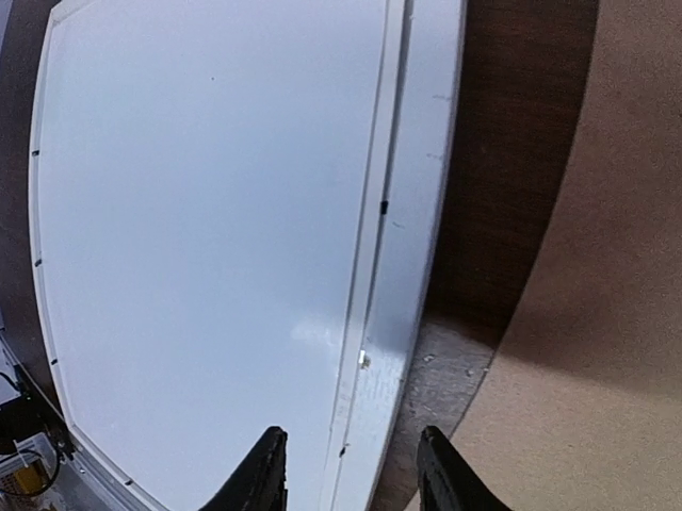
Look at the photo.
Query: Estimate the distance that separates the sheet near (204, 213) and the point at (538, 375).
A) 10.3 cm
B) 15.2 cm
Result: B)
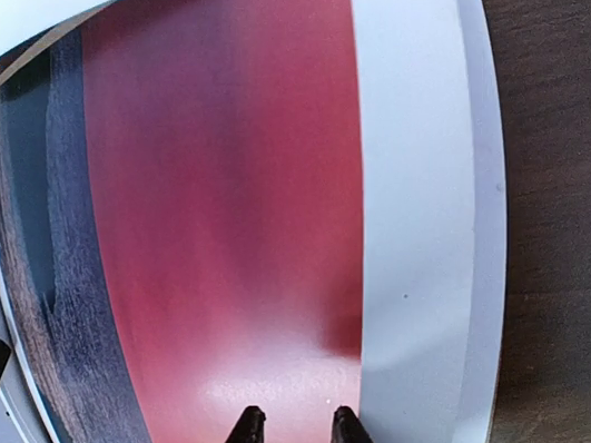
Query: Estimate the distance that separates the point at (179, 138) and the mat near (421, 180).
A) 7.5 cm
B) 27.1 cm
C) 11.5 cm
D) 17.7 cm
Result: A)
